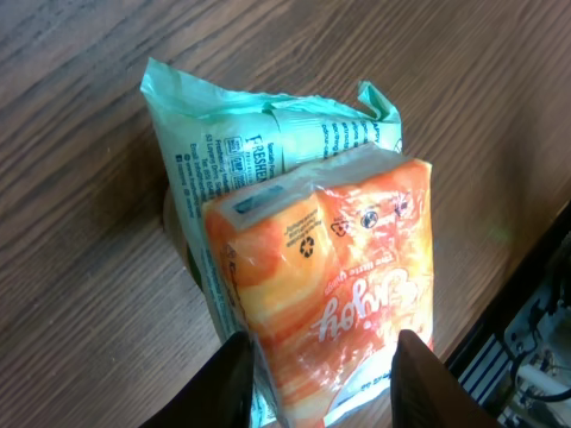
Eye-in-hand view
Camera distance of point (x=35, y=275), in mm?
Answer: 187 mm
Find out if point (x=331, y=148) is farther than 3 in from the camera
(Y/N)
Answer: Y
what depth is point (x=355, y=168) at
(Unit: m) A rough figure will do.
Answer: 0.09 m
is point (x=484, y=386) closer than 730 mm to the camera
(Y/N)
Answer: Y
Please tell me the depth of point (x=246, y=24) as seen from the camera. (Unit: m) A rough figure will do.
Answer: 0.20 m
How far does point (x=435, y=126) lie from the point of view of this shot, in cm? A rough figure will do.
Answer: 27 cm
